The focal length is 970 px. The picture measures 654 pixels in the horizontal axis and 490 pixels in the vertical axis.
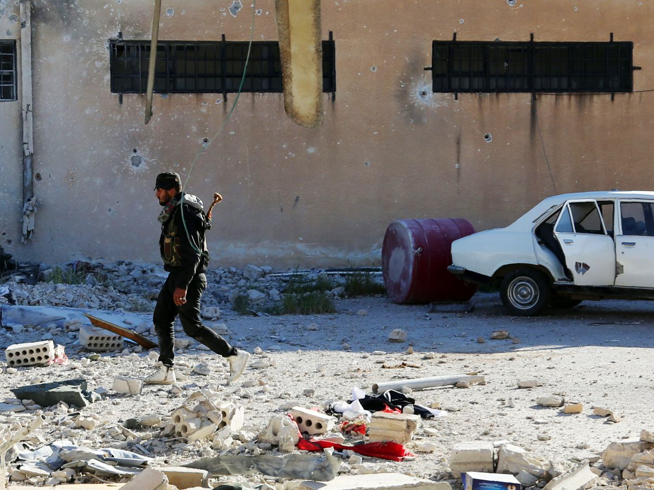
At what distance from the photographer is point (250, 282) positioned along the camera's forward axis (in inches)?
541

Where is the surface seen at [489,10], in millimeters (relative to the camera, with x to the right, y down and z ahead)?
(2414, -3496, 14693)

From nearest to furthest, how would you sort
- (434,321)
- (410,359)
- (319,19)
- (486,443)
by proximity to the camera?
(319,19)
(486,443)
(410,359)
(434,321)

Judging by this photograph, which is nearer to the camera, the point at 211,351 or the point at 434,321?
the point at 211,351

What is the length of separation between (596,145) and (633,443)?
33.6 ft

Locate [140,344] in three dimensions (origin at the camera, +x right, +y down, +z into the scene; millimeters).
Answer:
(-1840, 984, 9561)

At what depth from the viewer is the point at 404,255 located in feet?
40.3

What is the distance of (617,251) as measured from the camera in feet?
35.3

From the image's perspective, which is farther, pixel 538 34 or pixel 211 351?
pixel 538 34

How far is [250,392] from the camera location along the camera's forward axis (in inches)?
298

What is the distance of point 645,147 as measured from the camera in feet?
49.8

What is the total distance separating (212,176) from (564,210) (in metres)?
5.36

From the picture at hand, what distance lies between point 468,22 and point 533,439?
9.71m

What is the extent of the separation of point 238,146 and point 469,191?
3.55m

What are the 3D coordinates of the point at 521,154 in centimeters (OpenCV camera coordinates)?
(294, -138, 1495)

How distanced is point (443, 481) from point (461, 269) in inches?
258

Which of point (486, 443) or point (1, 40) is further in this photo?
point (1, 40)

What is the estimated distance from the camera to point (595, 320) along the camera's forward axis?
11.3 meters

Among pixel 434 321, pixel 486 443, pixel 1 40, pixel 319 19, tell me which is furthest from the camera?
pixel 1 40

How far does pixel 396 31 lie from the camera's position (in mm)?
14530

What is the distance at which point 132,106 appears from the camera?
46.0 ft

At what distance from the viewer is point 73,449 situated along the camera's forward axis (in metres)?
5.66

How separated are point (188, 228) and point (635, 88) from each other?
9.73 metres
